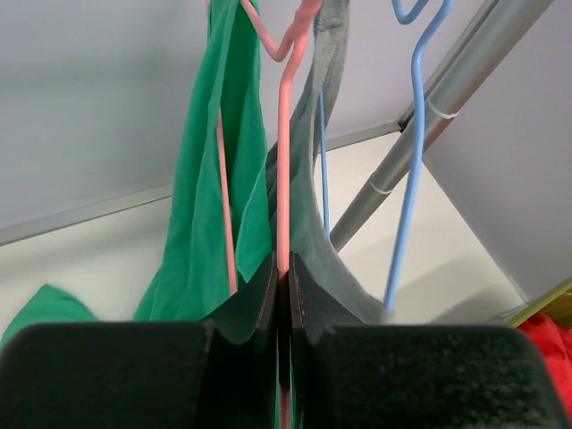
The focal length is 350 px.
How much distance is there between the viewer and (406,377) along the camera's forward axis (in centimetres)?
3.1

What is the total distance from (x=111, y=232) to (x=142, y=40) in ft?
0.899

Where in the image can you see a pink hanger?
(283, 160)

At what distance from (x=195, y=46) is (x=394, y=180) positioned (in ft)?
0.834

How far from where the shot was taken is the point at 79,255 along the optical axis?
47.2 cm

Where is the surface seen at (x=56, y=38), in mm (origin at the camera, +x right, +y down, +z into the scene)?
(-200, -157, 300)

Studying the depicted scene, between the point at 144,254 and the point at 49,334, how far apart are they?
0.495m

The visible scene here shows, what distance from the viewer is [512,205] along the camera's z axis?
0.629m

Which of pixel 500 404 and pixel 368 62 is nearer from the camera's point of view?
pixel 500 404

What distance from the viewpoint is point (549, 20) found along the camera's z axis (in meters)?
0.497

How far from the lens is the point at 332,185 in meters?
0.620

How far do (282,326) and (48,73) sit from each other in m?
0.349

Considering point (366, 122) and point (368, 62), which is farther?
point (366, 122)

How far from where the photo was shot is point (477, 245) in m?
0.635

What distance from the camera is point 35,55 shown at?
305 millimetres

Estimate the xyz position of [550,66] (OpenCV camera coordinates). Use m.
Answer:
(0.388, -0.227, 0.513)

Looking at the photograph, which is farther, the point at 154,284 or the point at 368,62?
the point at 368,62

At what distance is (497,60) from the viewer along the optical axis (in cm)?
18.5
